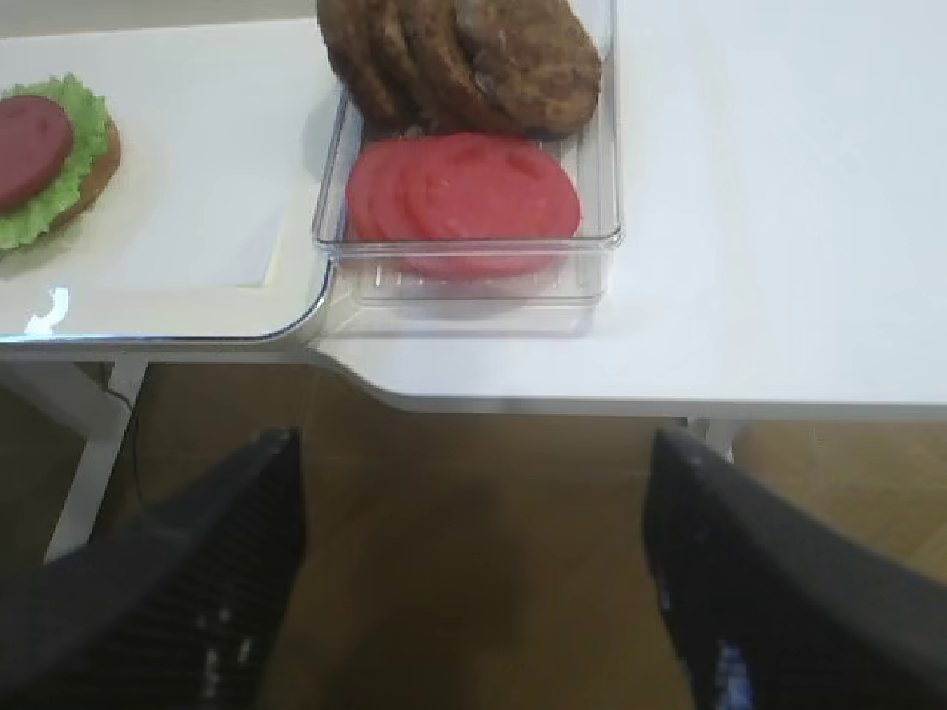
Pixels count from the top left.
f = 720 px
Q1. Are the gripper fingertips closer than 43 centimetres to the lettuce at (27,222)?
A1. Yep

